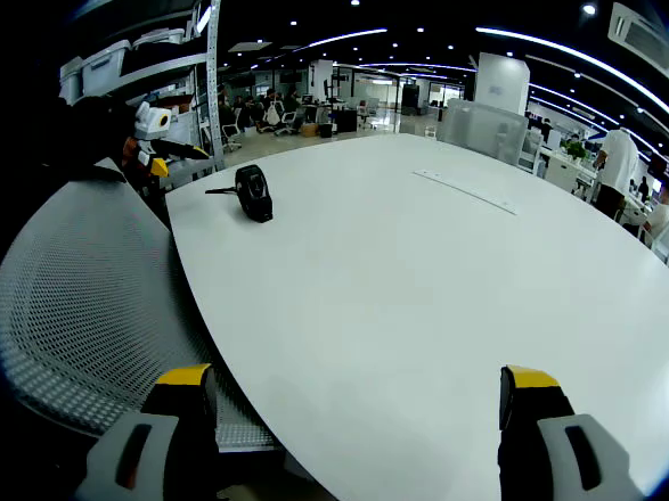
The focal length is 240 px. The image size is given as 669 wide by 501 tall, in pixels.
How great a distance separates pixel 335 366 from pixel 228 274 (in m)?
0.194

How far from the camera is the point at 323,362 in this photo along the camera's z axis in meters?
0.208

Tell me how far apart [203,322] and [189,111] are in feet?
4.637

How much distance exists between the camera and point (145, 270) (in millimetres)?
266

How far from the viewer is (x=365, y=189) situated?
529mm

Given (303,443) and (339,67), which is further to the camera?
(339,67)

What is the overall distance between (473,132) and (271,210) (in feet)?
3.757

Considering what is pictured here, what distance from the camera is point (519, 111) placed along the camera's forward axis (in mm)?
3024

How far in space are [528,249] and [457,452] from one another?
37.8cm

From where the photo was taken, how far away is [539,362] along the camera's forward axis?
0.567 feet

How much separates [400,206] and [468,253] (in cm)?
17.3

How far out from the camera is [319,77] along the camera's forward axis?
498.7 centimetres

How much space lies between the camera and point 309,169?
658mm

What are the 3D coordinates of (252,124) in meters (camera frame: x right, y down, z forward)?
(-1.873, -2.812, 4.671)

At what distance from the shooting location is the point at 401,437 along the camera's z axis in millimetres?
145

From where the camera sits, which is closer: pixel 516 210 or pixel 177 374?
pixel 177 374

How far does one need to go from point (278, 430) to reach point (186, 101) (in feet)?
5.212

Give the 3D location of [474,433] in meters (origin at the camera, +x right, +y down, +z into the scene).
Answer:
(0.116, 0.156, 0.135)

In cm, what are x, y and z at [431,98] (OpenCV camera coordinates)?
(235.3, -387.1, 485.3)

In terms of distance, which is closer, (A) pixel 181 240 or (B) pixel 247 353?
(B) pixel 247 353

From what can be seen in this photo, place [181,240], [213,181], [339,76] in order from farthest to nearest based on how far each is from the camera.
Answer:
[339,76]
[213,181]
[181,240]

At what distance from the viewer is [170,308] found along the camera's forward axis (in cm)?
26.2

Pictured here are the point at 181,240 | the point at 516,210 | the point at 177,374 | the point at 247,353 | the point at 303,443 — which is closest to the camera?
the point at 177,374
